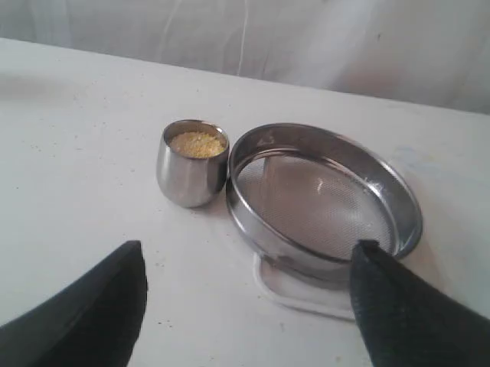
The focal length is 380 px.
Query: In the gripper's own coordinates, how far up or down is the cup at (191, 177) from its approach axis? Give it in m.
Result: 0.068 m down
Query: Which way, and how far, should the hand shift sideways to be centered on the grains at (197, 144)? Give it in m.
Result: 0.052 m to the left
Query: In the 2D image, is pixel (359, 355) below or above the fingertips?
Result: Below
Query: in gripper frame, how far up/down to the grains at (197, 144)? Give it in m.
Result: 0.047 m down
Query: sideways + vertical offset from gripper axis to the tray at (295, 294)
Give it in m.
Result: 0.045 m to the right; 0.160 m down
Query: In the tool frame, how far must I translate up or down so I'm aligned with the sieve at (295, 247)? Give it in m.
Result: 0.108 m down
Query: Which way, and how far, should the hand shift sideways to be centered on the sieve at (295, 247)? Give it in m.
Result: 0.042 m to the right
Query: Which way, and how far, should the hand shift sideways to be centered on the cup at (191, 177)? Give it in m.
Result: 0.054 m to the left
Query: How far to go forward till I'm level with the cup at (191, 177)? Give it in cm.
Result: 24.4 cm
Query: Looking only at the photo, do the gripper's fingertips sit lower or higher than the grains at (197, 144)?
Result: Lower
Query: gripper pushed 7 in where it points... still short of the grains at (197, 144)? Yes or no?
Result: Yes
